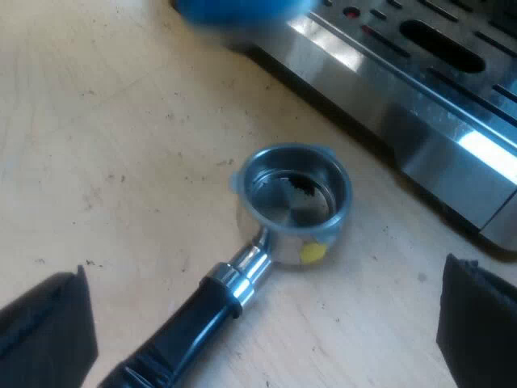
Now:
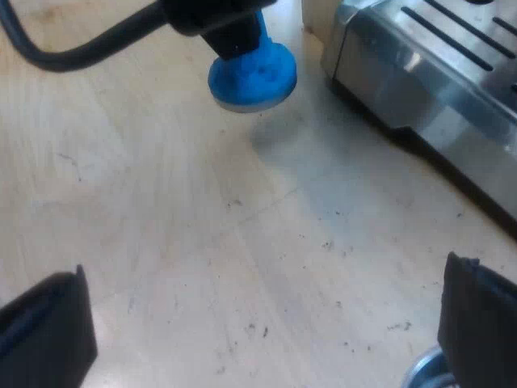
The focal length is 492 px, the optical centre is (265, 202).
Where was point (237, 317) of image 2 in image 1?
[99, 172]
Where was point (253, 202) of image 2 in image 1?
[104, 91]
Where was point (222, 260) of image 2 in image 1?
[81, 135]
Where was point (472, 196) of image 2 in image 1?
[276, 74]
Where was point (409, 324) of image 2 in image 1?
[231, 160]
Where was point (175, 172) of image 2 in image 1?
[31, 74]
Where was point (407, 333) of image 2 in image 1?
[230, 165]
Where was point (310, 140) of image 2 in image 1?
[150, 42]
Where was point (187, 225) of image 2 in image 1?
[47, 113]
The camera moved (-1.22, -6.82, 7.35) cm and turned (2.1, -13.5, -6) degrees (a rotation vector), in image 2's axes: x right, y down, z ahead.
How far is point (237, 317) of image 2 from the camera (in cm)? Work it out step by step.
In image 1: (99, 172)
Lens distortion: small
Without the rotation = (99, 172) rotated by (-2.1, 13.5, 6) degrees = (224, 181)
Shift in y = 181 - 317 = -136 px
Pixels from centre = 181 - 202 = -21 px
Depth = (focal length * move down - pixels from centre * move ahead) / shift = (492 * (-6.82) - (-21) * 7.35) / (-136) = (-3355.44 - (-154.35)) / (-136) = -3201.09 / (-136) = 23.5 cm
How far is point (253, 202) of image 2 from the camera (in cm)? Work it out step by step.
In image 1: (104, 91)
Lens distortion: small
Without the rotation = (104, 91) rotated by (-2.1, 13.5, 6) degrees = (237, 105)
Shift in y = 105 - 202 = -97 px
Pixels from centre = 105 - 202 = -97 px
Depth = (focal length * move down - pixels from centre * move ahead) / shift = (492 * (-6.82) - (-97) * 7.35) / (-97) = (-3355.44 - (-712.95)) / (-97) = -2642.49 / (-97) = 27.2 cm
